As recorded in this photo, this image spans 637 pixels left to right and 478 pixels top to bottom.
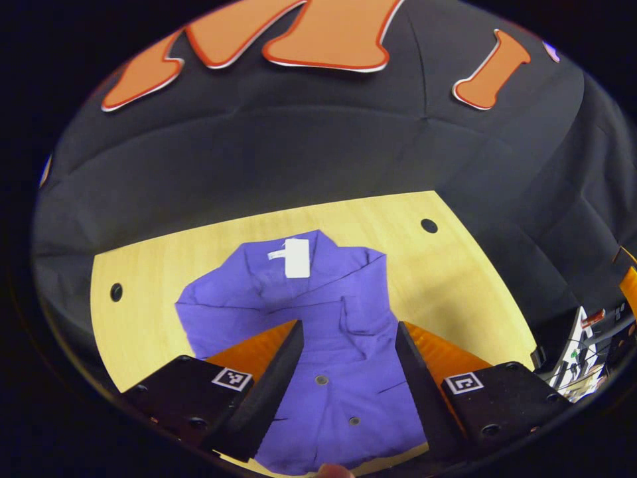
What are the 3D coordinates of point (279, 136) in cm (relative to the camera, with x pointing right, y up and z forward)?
(-6.8, 18.4, 29.9)

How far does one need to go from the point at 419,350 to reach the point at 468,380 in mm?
42

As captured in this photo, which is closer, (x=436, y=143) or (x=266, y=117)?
(x=266, y=117)

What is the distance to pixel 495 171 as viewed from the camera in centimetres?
40.7

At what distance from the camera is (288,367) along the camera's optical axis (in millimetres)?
116

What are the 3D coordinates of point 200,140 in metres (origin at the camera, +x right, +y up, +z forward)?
(-0.185, 0.167, 0.251)

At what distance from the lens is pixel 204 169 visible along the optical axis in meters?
0.32

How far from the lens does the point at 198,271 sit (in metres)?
0.43

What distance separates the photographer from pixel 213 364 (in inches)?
3.14

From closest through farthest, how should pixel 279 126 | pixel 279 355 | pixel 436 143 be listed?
pixel 279 355 → pixel 279 126 → pixel 436 143

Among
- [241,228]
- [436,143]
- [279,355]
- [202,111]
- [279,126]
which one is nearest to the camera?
[279,355]

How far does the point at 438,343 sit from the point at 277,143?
36.2 cm

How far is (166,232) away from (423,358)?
60.4 centimetres

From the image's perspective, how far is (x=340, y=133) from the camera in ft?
1.05

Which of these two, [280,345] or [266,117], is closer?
[280,345]

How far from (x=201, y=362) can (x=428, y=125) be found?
0.45 metres

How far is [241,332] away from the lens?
0.960 ft

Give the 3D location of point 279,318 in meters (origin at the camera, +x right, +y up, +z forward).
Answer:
(-0.066, -0.142, 0.313)

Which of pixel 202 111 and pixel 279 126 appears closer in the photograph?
pixel 202 111

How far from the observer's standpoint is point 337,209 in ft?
1.70

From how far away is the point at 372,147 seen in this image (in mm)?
369

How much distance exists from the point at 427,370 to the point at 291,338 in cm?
8.9

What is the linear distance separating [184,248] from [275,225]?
245 millimetres
